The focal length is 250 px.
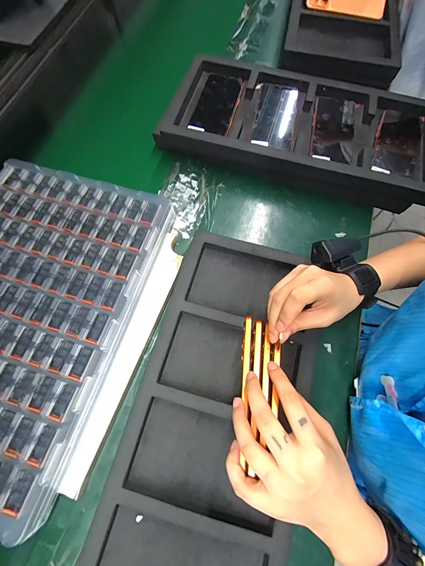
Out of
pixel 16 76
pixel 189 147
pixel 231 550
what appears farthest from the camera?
pixel 16 76

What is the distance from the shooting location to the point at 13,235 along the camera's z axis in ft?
1.32

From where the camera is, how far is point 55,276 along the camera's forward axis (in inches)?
14.80

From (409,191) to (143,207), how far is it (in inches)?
17.30

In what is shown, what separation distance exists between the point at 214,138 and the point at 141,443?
47.8 centimetres

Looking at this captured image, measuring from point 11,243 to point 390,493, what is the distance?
1.881ft

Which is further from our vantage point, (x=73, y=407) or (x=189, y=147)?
(x=189, y=147)

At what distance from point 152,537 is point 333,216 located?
53.4 cm

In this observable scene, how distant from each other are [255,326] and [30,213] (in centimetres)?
39.5

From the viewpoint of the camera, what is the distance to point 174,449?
33.5 cm

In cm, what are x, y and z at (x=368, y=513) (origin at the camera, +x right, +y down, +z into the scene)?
(14.2, 20.8, 23.1)

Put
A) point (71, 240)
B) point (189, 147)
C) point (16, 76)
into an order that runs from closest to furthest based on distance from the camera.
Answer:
point (71, 240) < point (189, 147) < point (16, 76)

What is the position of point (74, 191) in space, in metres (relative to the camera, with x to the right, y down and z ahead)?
(-0.228, -0.153, 0.423)

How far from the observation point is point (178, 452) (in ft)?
1.09

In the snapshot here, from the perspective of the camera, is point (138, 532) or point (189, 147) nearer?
point (138, 532)

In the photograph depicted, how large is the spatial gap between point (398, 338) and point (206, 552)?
1.093ft

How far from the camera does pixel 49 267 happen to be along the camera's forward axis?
1.251 ft

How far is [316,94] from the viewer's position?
484 millimetres

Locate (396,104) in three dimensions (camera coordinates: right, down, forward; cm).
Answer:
(35.9, -34.8, 46.9)

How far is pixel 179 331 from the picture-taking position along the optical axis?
38.5 cm

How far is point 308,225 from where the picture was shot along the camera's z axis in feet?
1.48

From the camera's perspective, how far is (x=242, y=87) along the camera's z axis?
48.9 cm

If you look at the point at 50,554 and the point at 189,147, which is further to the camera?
the point at 189,147
